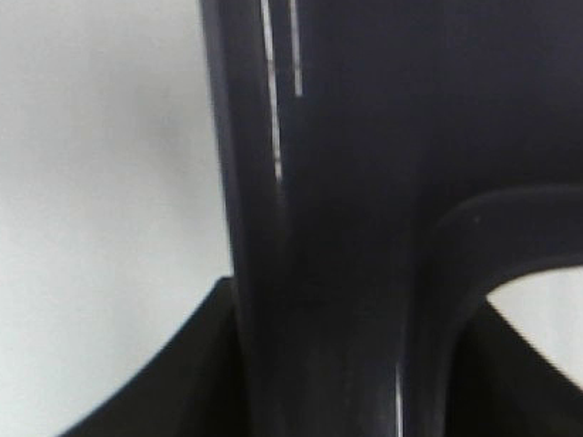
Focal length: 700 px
- Need the farther of the surface at (77, 112) and the surface at (44, 307) from the camera.
- the surface at (44, 307)
- What's the distance to the surface at (420, 311) from the camera position? Give it in cm.
- roughly 13 cm
- What is the depth value of the surface at (213, 197)? Give it in cm.
- roughly 16 cm
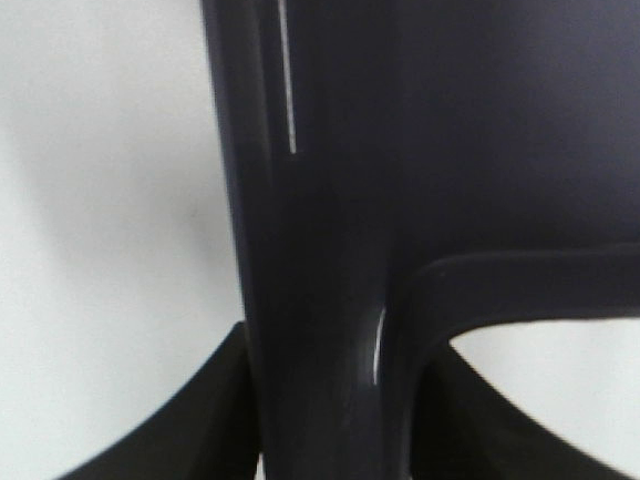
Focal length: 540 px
- Need the farther of the surface at (97, 425) and the surface at (255, 449) from the camera.
- the surface at (97, 425)
- What's the distance to the surface at (235, 306) from the camera position? Give it in cm.
- roughly 16 cm
- What is the depth value of the surface at (154, 296)? Give it in cm.
- roughly 16 cm
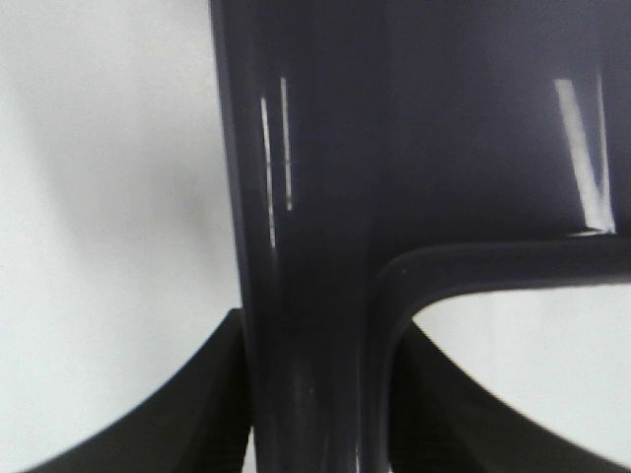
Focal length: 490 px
- Need the farther of the surface at (54, 414) and the surface at (172, 436) from the camera.
- the surface at (54, 414)
- What's the distance to the surface at (69, 315) from the camera position? Give it in cm.
- roughly 16 cm
- What is the depth value of the surface at (448, 337)? Give it in cm.
- roughly 17 cm
